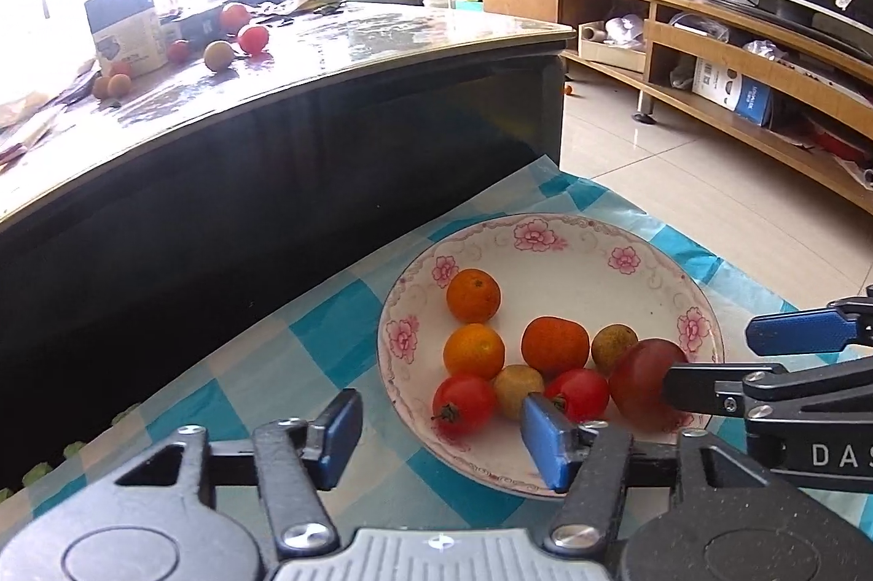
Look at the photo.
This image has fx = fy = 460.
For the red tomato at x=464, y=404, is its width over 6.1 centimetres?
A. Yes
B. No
B. No
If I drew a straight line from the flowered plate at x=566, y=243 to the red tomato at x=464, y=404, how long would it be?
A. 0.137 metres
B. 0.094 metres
A. 0.137 metres
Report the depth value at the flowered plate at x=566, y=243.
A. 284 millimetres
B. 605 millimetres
A. 284 millimetres
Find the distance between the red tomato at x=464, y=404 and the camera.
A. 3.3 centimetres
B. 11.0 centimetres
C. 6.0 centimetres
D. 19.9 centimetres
D. 19.9 centimetres
